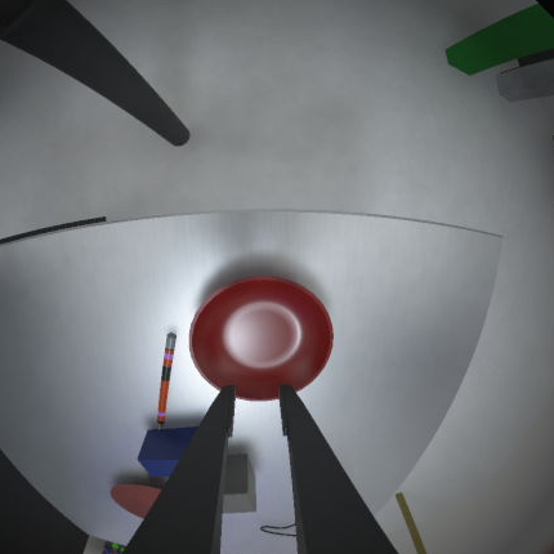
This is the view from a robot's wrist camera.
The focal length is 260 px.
Can you tell me which is farther away, the pen located at 165,378 or point 83,446?
point 83,446

Can you tell me which is farther away, point 472,419 or point 138,258?
point 472,419

Can you tell me which is farther away, point 503,182 or the bowl located at 260,336?
point 503,182

Can you tell me which is farther away, point 133,255 or point 430,458?
point 430,458

What's the as-the-crow-flies distance from the pen located at 165,378 to the block located at 164,450?
9.0 cm

For this image, determine the depth of the block located at 164,450.
21.4 cm

What distance is point 411,224 from the camera at?
21.0 cm

